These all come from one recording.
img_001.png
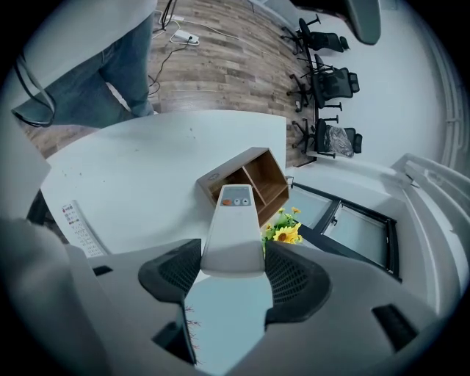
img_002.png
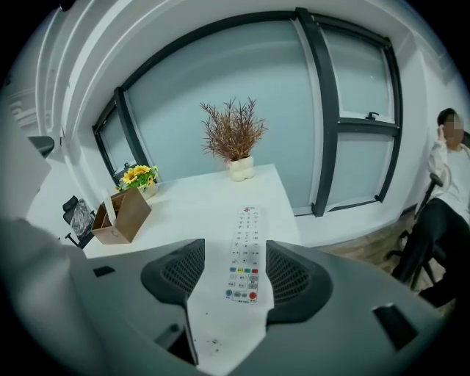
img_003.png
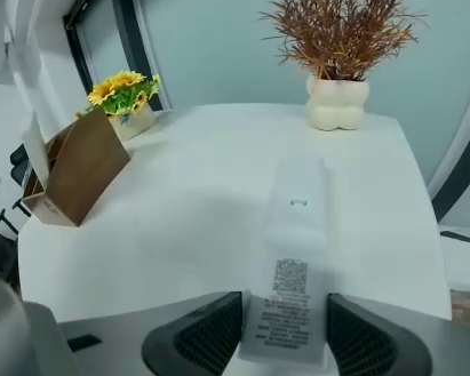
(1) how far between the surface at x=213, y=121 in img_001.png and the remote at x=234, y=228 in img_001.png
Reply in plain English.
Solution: The real-world distance between the surface at x=213, y=121 in img_001.png and the remote at x=234, y=228 in img_001.png is approximately 25.2cm.
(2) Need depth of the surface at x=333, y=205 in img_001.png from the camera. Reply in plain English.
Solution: The camera depth at the surface at x=333, y=205 in img_001.png is 116.9cm.
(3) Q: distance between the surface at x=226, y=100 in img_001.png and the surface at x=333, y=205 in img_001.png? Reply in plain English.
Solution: Going straight from the surface at x=226, y=100 in img_001.png to the surface at x=333, y=205 in img_001.png covers 177.2cm.
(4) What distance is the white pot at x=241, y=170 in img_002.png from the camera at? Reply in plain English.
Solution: From the lens, the white pot at x=241, y=170 in img_002.png is about 38.1cm away.
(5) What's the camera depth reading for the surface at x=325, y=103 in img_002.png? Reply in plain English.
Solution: The distance between the camera and the surface at x=325, y=103 in img_002.png comes out to 48.9cm.
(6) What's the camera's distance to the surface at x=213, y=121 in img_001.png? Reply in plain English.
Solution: The estimated depth of the surface at x=213, y=121 in img_001.png from the camera is 24.8cm.
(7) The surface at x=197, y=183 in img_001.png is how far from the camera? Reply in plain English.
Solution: The surface at x=197, y=183 in img_001.png appears at a camera distance of 27.6cm.
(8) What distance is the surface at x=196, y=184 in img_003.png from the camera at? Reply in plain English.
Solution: Seen from the camera, the surface at x=196, y=184 in img_003.png lies at a depth of 20.4cm.
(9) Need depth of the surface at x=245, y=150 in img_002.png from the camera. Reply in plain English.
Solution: Seen from the camera, the surface at x=245, y=150 in img_002.png lies at a depth of 35.3cm.
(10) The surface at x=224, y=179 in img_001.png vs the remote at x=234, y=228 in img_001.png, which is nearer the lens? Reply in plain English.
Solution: Between the surface at x=224, y=179 in img_001.png and the remote at x=234, y=228 in img_001.png, the one that comes first in depth is the remote at x=234, y=228 in img_001.png.
